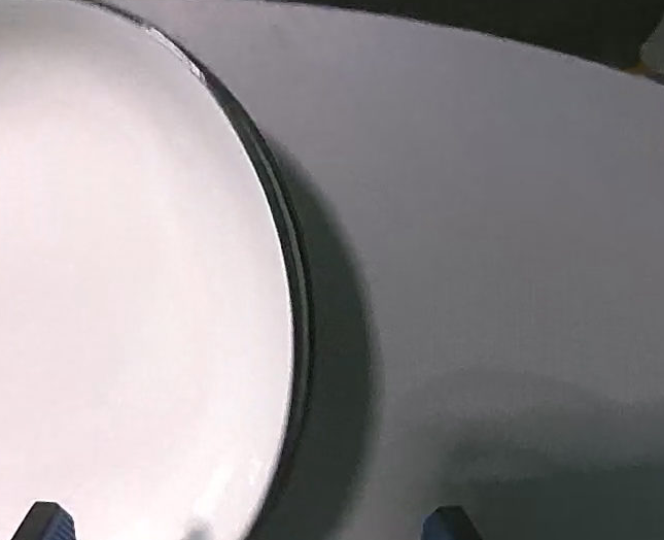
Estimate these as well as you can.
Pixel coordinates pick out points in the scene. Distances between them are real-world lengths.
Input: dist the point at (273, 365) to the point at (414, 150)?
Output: Roughly 66 mm.
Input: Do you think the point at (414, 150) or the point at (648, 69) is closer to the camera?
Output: The point at (414, 150) is closer to the camera.
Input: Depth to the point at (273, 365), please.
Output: Maybe 126 mm.
